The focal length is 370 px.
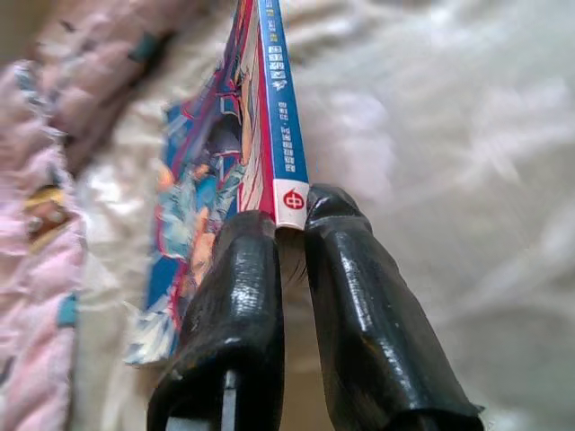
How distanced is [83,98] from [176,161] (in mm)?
157

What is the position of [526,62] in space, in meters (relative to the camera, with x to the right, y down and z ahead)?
(0.099, -0.062, 0.148)

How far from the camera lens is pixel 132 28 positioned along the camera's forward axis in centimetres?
33.6

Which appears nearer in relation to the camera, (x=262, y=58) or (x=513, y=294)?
(x=513, y=294)

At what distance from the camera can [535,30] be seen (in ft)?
0.503

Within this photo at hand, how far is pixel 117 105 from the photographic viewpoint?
0.346 meters

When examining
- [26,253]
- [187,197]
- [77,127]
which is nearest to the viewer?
[187,197]

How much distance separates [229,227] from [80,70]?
347mm

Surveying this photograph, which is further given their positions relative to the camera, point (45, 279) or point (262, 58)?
point (45, 279)

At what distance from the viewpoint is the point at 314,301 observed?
0.079 meters

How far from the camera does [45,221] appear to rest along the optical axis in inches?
10.86

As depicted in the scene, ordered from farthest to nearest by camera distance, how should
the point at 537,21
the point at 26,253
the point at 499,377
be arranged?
1. the point at 26,253
2. the point at 537,21
3. the point at 499,377

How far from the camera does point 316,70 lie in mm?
213

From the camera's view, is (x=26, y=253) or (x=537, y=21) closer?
(x=537, y=21)

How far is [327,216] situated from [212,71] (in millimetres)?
252

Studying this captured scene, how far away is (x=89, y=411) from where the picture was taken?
172 millimetres

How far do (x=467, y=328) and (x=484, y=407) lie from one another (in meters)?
0.021

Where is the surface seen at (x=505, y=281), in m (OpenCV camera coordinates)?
(0.069, 0.022, 0.112)

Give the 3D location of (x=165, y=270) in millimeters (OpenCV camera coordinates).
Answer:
(-69, 34, 202)

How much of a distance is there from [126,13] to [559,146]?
36.7cm

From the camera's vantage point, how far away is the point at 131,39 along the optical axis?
0.336 meters

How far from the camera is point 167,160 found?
0.258 m

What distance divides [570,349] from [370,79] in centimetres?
14.1
